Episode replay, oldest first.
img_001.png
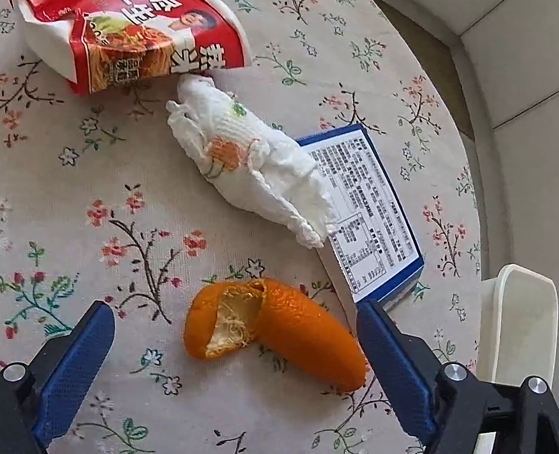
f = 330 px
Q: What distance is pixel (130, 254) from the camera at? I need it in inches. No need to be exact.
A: about 5 inches
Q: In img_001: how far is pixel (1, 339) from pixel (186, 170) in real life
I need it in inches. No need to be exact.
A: about 5 inches
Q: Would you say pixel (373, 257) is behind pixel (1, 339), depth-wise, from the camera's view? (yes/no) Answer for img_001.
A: yes
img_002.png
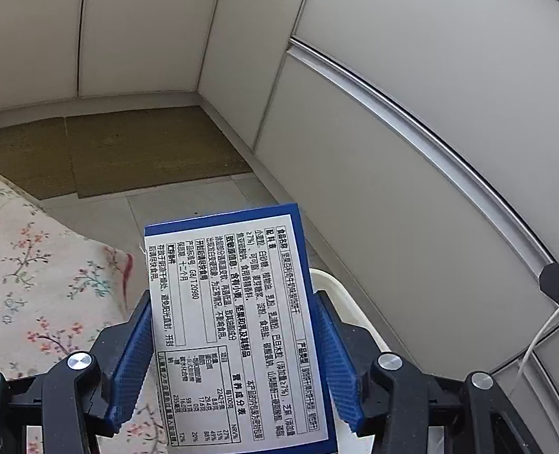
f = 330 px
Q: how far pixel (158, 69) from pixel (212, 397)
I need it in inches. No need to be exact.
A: about 40 inches
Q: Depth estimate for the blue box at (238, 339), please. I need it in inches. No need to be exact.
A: about 4 inches
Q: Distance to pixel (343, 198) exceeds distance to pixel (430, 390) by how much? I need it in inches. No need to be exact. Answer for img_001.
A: about 4 inches
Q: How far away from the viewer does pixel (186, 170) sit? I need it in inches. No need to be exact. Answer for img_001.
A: about 6 inches
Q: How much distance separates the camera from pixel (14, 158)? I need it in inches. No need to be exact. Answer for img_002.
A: about 26 inches
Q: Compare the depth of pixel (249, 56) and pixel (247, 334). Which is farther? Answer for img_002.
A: pixel (249, 56)
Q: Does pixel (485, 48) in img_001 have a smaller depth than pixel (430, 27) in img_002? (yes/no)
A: no
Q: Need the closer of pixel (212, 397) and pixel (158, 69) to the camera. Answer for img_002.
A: pixel (212, 397)
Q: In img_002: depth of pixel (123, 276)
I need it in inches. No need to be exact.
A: about 15 inches
